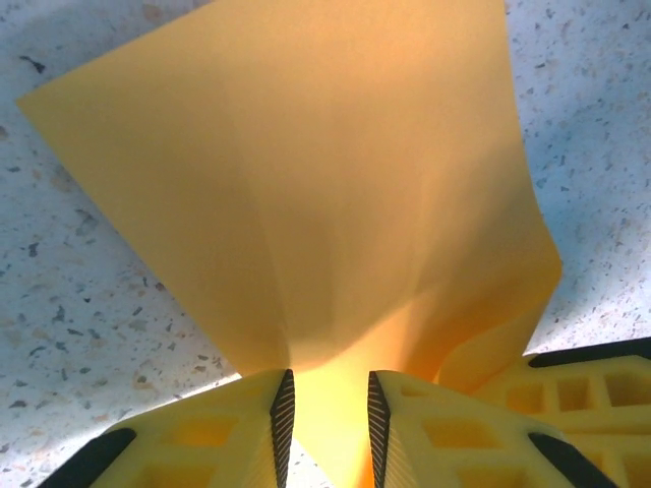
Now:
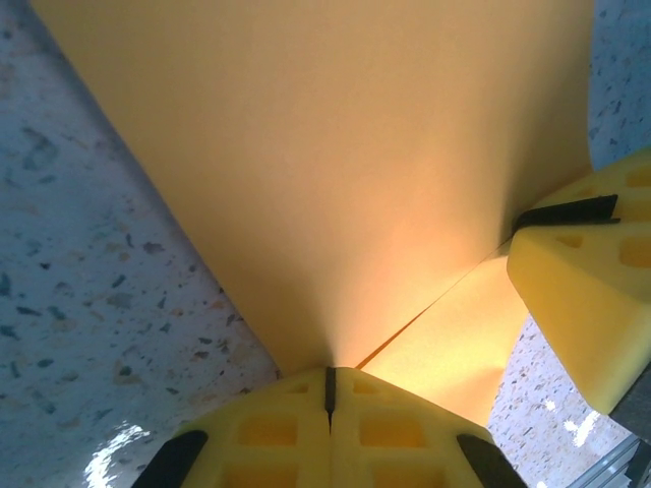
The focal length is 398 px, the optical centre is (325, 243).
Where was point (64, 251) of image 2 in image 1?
[100, 290]
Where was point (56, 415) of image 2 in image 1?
[90, 410]
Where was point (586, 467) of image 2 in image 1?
out of view
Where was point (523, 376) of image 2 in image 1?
hidden
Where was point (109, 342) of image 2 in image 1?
[130, 356]
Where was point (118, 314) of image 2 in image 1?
[137, 335]
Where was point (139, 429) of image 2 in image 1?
hidden
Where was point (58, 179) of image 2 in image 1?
[97, 241]
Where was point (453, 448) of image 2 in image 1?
on the gripper
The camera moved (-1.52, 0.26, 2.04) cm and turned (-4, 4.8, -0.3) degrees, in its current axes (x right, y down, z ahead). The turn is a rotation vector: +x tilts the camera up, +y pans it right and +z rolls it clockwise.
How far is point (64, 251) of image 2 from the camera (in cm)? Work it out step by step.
Match in image 1: (100, 290)
Lens distortion: small
Corrected for the turn = (100, 290) rotated by (4, -4.8, 0.3) degrees = (55, 262)
Shift in y = 262 - 251 = 11 px
Pixels from centre = 262 - 243 = 19 px
Depth = (focal length * move down - pixels from centre * move ahead) / shift = (398 * 0.26 - 19 * 2.04) / 11 = (103.48 - 38.76) / 11 = 64.72 / 11 = 5.9 cm
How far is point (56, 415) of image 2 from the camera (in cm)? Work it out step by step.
Match in image 1: (90, 410)
Lens distortion: small
Corrected for the turn = (90, 410) rotated by (4, -4.8, 0.3) degrees = (49, 385)
Shift in y = 385 - 415 = -30 px
Pixels from centre = 385 - 243 = 142 px
Depth = (focal length * move down - pixels from centre * move ahead) / shift = (398 * 0.26 - 142 * 2.04) / (-30) = (103.48 - 289.68) / (-30) = -186.2 / (-30) = 6.2 cm
